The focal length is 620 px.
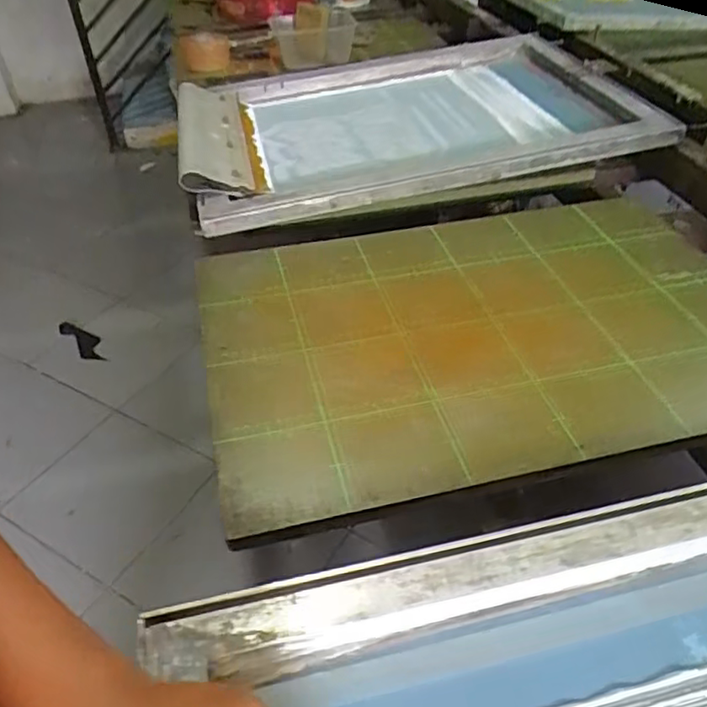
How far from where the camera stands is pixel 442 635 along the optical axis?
41.3cm

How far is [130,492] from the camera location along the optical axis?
161.4 cm

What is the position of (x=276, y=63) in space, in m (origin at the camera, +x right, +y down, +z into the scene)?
(-0.156, -0.588, 1.263)

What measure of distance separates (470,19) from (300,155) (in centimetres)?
57.6

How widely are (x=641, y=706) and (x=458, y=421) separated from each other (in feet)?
0.807

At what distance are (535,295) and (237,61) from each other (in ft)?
3.194

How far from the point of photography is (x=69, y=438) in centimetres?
172.3

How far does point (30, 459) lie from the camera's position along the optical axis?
1.650 metres

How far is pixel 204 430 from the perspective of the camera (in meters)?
1.764

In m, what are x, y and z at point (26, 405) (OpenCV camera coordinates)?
(-0.934, 0.148, 1.779)

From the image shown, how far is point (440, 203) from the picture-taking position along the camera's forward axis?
87.0 cm

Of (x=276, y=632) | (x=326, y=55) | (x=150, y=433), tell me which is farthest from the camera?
(x=150, y=433)

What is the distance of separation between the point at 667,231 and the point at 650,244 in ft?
0.136

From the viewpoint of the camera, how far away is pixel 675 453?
1.797 ft

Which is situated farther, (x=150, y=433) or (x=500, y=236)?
(x=150, y=433)

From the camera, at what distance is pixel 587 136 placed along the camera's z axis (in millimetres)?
852

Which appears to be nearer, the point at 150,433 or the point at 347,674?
the point at 347,674

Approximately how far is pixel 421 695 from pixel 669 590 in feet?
0.627

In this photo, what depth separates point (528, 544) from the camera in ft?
1.423

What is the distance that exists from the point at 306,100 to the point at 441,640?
946 mm

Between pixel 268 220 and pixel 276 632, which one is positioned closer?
pixel 276 632

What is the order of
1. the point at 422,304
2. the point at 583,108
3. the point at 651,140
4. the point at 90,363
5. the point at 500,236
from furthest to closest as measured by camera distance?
the point at 90,363, the point at 583,108, the point at 651,140, the point at 500,236, the point at 422,304

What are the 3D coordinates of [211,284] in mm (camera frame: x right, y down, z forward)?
(-160, -77, 701)
